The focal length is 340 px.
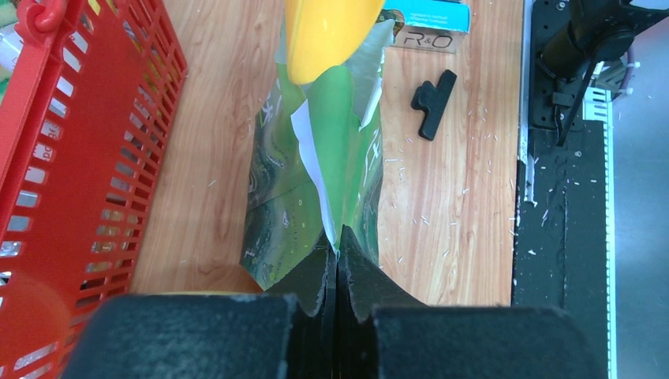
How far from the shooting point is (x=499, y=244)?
427mm

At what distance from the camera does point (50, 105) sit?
7.88 inches

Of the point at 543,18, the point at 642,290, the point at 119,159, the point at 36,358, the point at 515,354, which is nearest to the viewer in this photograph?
the point at 515,354

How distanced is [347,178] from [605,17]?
37.8 cm

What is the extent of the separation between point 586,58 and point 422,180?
9.47 inches

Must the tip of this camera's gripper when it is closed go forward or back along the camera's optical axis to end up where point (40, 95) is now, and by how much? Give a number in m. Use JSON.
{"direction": "forward", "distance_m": 0.045}

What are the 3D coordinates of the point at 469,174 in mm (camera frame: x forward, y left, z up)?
(442, -167, 23)

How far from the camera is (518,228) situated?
432mm

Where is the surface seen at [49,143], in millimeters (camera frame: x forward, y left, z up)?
(219, 189, 32)

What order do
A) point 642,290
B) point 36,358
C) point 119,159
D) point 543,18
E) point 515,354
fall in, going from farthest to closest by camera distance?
point 543,18 → point 642,290 → point 119,159 → point 36,358 → point 515,354

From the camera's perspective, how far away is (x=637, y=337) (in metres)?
0.411

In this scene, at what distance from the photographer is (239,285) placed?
0.399 metres

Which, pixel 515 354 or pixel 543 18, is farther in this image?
pixel 543 18

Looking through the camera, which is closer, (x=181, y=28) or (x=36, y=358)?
(x=36, y=358)

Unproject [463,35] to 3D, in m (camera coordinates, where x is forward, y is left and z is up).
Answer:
(0.434, -0.157, 0.202)

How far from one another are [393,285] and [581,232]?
0.455 meters

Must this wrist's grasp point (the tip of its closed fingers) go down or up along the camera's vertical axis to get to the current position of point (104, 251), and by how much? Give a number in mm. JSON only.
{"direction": "down", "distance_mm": 37}

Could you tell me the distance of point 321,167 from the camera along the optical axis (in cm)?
12.5

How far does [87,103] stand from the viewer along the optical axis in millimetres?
250

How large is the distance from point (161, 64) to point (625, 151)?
0.591 meters

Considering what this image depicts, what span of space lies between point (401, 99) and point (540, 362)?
45.3cm

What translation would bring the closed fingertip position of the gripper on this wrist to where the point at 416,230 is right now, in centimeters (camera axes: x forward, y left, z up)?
(27.5, -9.5, -3.0)

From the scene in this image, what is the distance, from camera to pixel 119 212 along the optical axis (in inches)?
12.98

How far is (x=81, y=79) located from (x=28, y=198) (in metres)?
0.089

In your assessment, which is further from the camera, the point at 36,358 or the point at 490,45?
the point at 490,45

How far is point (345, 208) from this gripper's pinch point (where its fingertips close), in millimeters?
23

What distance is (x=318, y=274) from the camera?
9.1 cm
